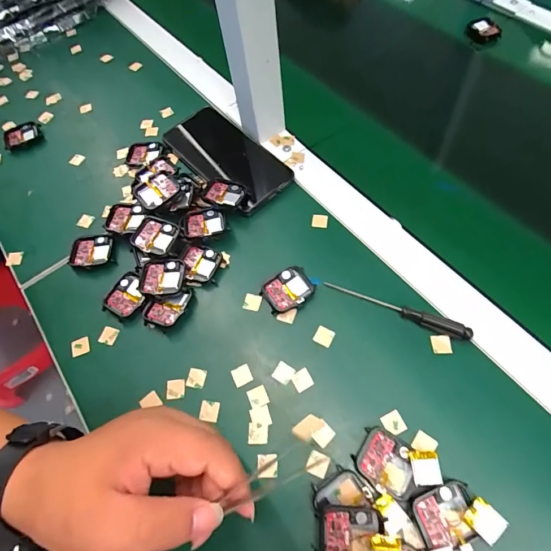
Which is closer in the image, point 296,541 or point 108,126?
point 296,541

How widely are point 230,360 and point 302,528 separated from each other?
0.14 metres

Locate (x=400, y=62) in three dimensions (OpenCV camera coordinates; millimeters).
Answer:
(479, -820, 1395)

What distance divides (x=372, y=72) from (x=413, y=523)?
1555mm

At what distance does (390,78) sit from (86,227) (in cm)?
142.0

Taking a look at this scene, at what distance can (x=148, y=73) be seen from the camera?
56.1 cm

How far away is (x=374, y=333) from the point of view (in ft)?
1.14

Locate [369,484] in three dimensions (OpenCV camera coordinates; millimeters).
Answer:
(68, 149, 291)

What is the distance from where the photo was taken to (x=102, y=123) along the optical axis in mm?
514

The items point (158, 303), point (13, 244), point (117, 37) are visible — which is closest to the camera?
point (158, 303)

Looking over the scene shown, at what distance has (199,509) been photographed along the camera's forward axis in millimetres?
232

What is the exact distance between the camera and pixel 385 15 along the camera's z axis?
1246mm

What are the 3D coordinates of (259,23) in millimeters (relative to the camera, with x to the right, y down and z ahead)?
(-16, -238, 343)

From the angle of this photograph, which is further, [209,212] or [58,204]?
[58,204]

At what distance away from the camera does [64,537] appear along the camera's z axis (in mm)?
220

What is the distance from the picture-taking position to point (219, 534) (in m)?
0.30

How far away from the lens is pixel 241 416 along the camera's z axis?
1.084ft

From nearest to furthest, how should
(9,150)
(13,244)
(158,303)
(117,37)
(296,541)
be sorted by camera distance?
(296,541) < (158,303) < (13,244) < (9,150) < (117,37)

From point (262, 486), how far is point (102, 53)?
2.070 ft

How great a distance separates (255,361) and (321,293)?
8.7cm

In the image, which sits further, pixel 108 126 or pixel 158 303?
pixel 108 126

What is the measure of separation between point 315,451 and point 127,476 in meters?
0.14

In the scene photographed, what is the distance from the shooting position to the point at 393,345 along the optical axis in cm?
34.2
